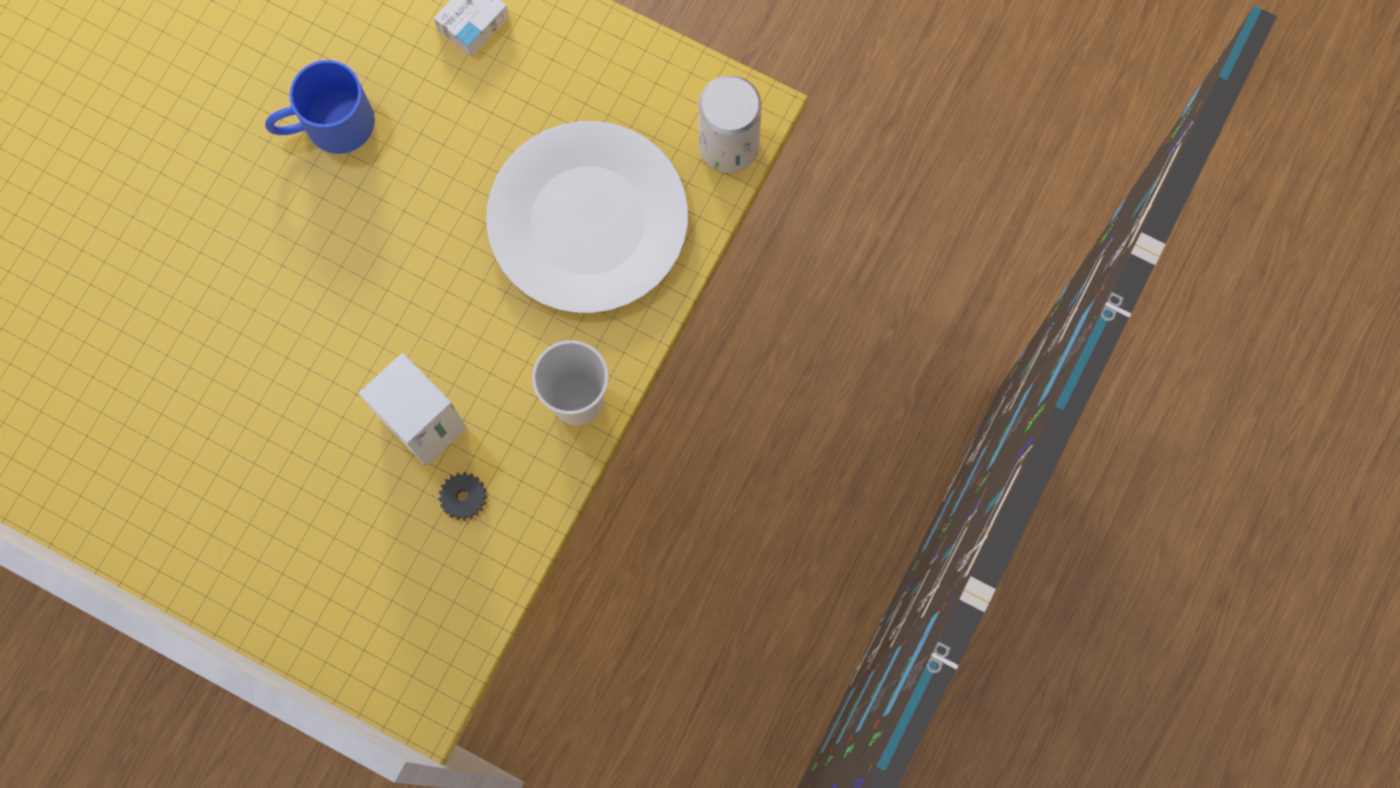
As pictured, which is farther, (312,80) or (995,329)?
(995,329)

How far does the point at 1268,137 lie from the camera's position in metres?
2.753

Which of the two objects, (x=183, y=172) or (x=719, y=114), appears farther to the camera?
(x=183, y=172)

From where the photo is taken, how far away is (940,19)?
280.2 cm

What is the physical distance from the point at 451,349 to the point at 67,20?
585 millimetres

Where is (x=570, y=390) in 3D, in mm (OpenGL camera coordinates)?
(-138, 4, -1905)

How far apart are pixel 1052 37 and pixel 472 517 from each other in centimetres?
138.9

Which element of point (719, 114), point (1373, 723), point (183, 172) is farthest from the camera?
point (1373, 723)

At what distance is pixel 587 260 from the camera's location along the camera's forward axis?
1938mm

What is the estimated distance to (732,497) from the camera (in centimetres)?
263.2

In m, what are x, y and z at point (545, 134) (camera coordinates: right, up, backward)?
(-0.168, 0.283, -1.955)

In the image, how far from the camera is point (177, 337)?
1.926 metres

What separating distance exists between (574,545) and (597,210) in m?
0.791

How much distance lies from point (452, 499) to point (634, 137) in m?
0.440

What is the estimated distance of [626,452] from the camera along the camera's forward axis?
2.648 metres

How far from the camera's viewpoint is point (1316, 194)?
8.962ft

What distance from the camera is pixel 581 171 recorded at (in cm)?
196.1
